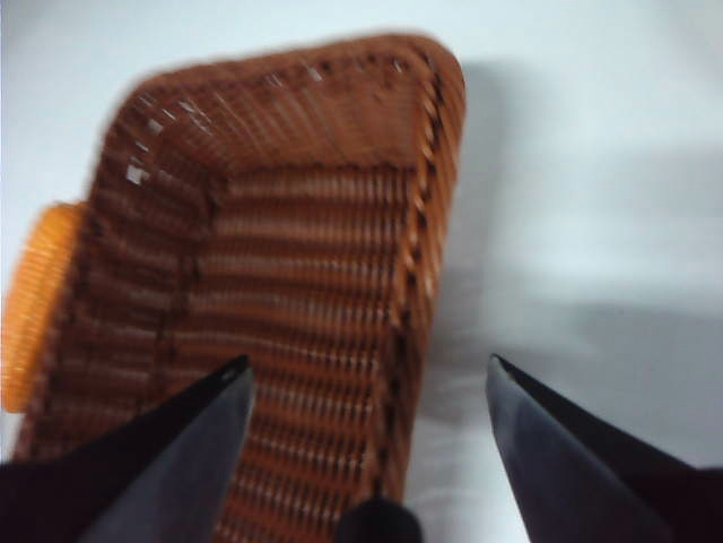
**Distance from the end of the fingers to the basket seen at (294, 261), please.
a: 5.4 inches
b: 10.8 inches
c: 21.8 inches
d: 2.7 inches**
a

